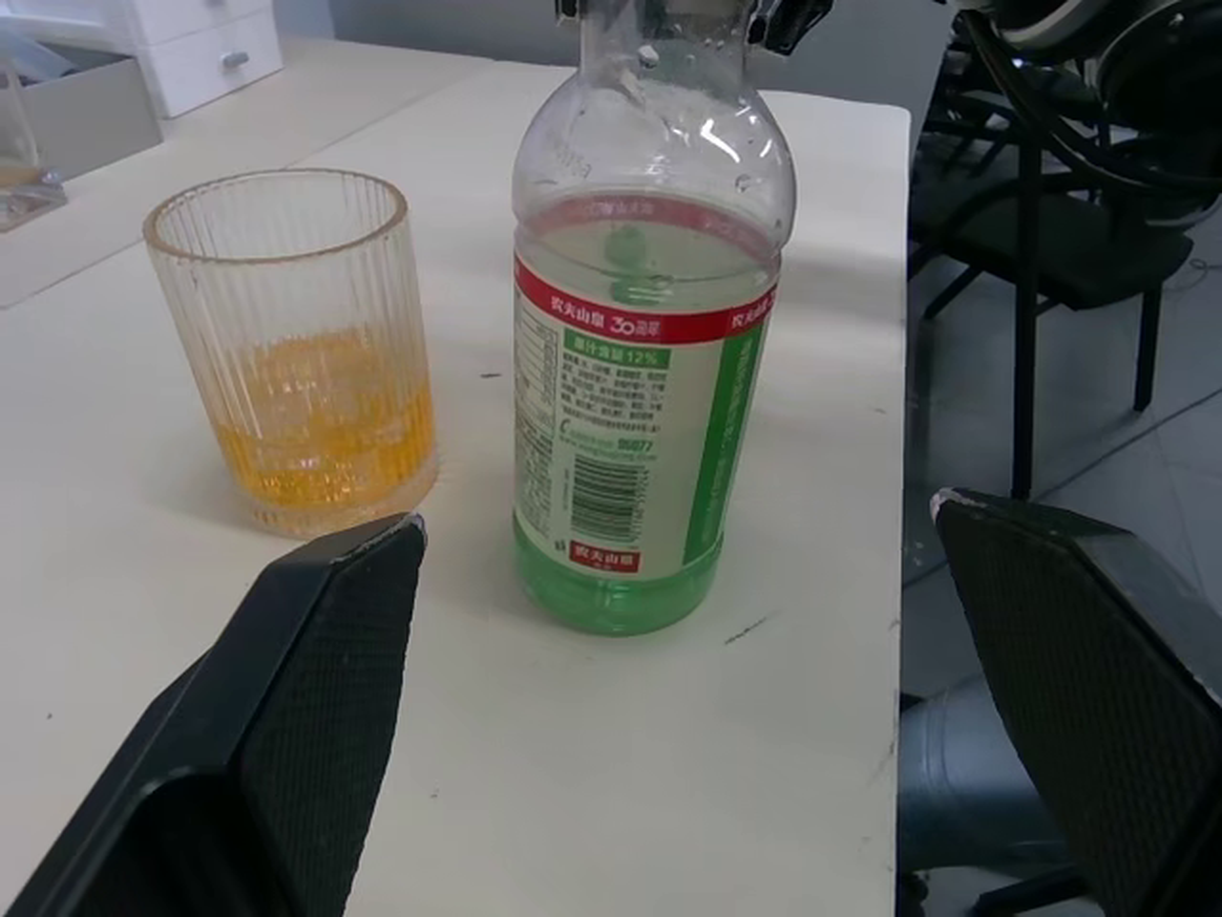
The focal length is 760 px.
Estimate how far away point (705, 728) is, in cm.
18.9
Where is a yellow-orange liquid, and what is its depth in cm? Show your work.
Pixel: (327, 409)
Edges: (218, 439), (429, 406)
Apparent size = √((429 − 218)² + (439 − 406)²) = 214 px
Physical size ≈ 6.4 cm
Depth = focal length × physical size / apparent size = 760 × 6.4 / 214 = 22.7 cm
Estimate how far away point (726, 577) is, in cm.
23.0
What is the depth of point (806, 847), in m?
0.168
